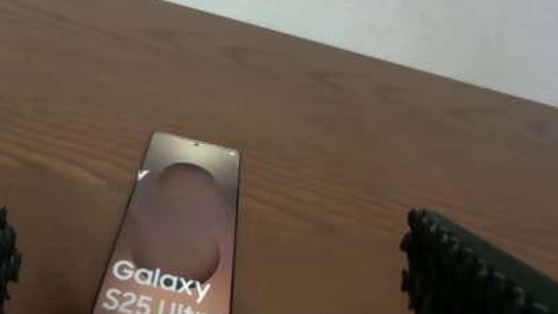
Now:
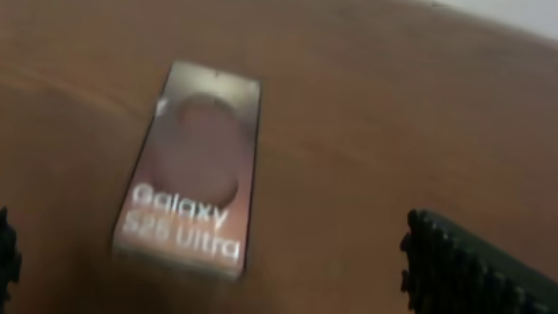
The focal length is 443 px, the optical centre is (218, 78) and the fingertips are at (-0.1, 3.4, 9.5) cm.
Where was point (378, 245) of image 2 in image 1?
[366, 311]
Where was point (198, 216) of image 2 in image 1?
[180, 291]
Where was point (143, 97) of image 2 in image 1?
[123, 168]
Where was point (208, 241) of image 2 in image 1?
out of view
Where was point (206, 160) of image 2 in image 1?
[187, 231]
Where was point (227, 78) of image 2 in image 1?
[207, 146]
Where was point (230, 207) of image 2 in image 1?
[212, 279]
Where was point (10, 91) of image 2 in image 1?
out of view
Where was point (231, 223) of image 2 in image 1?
[214, 296]
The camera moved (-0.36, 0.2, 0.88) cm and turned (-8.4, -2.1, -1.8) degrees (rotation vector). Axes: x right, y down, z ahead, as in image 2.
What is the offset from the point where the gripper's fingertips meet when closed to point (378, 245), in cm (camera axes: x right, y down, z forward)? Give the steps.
In image 1: (366, 311)
Lens distortion: small, but there's too little parallax to triangulate reliably
Depth ≈ 28.8 cm
Right of the camera = (x - centre x) × depth / focal length = (378 - 218) × 28.8 / 443 = 10.4 cm
Down from the camera = (y - centre y) × depth / focal length = (245 - 78) × 28.8 / 443 = 10.9 cm
From the fingertips = (right, down, depth) - fingertips = (10.4, 10.9, 28.8) - (-0.1, 3.4, 9.5) = (10.5, 7.5, 19.3) cm
Is that point where the fingertips would close? no
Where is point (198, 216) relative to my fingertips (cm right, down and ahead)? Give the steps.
In image 1: (180, 291)
Lens distortion: small
Corrected for the turn = (180, 291) rotated by (8.4, 2.1, 1.8) degrees = (193, 214)
Disparity in x = 193 - 198 = -5 px, too small to triangulate
Depth ≈ 26.0 cm
Right of the camera = (x - centre x) × depth / focal length = (198 - 218) × 26.0 / 443 = -1.2 cm
Down from the camera = (y - centre y) × depth / focal length = (216 - 78) × 26.0 / 443 = 8.1 cm
From the fingertips = (right, down, depth) - fingertips = (-1.2, 8.1, 26.0) - (-0.1, 3.4, 9.5) = (-1.1, 4.7, 16.5) cm
Is that point where the fingertips would close? no
